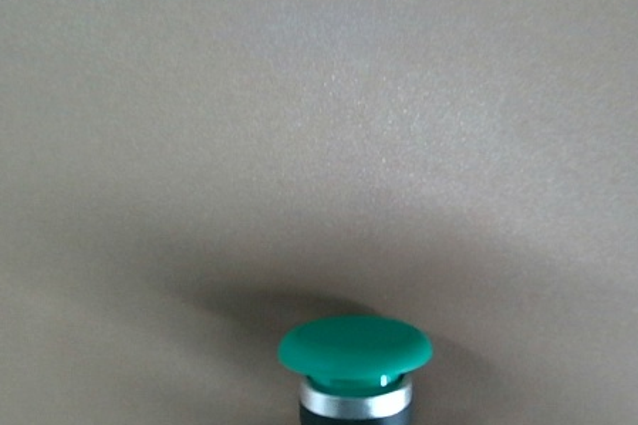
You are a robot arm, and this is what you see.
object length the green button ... 3.8 centimeters
